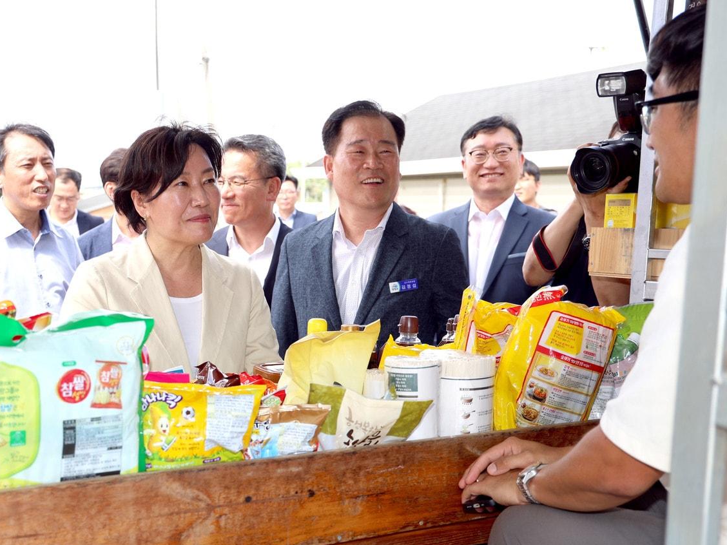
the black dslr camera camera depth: 2.28 meters
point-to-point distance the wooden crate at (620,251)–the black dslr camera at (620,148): 0.20 meters
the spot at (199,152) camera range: 2.51 meters
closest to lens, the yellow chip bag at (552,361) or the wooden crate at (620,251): The yellow chip bag
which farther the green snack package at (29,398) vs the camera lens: The camera lens
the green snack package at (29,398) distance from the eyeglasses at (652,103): 0.93 meters
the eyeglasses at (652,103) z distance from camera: 1.68 meters
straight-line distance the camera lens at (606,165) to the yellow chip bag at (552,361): 0.53 meters
